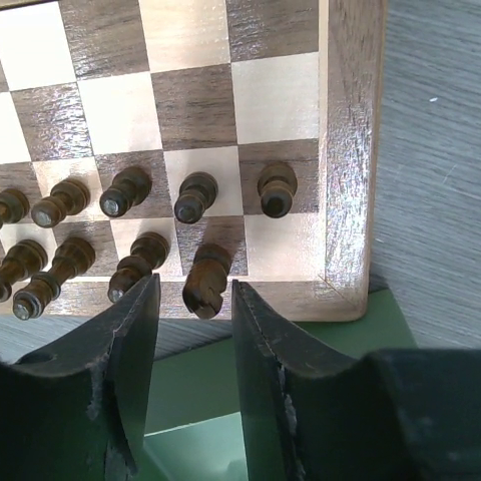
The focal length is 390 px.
Should the TCP slide left or right to align with the chessboard seen at (x=24, y=97)?
Answer: Left.
Depth to the chessboard seen at (x=24, y=97), please.
Answer: Roughly 160 millimeters.
